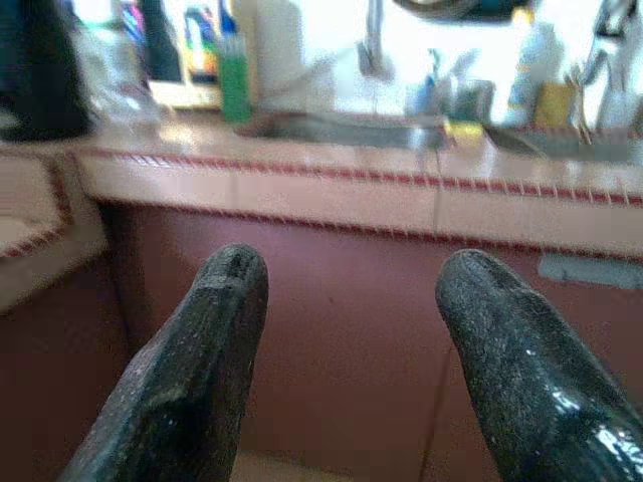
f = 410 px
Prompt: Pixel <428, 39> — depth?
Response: 37 inches.

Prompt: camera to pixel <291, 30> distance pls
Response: 39 inches.

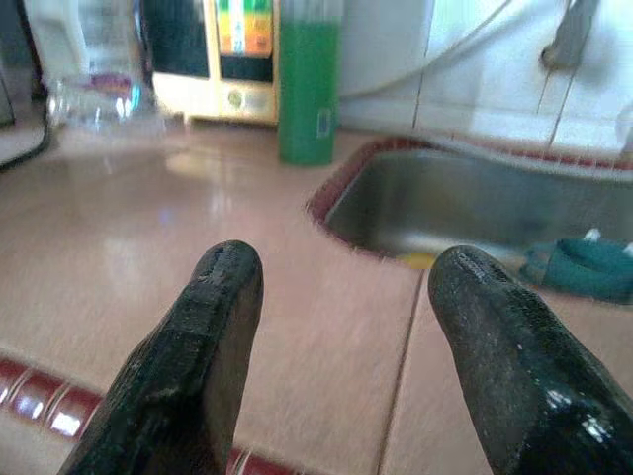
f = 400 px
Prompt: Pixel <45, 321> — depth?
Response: 7 inches.

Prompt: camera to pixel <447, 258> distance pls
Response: 4 inches.

